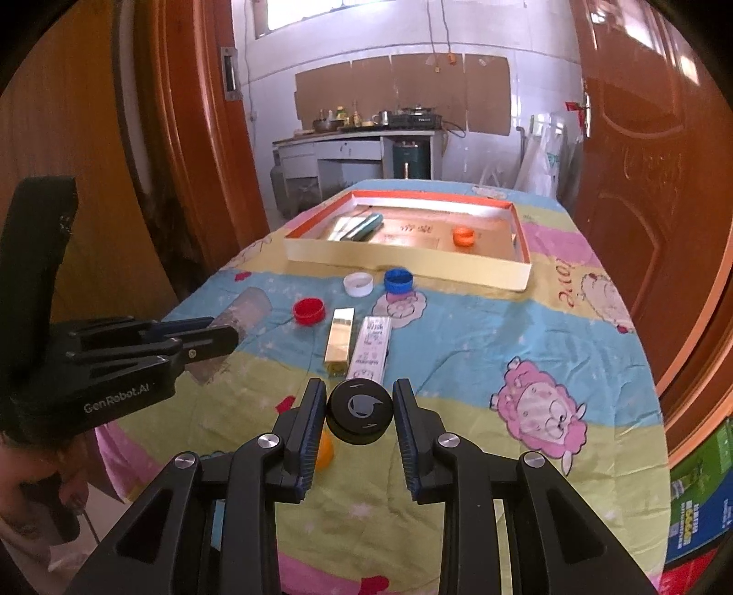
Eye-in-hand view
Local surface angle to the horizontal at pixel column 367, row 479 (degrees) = 0 degrees
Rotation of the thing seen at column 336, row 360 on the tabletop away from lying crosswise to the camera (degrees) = 86 degrees
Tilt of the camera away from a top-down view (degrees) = 54 degrees
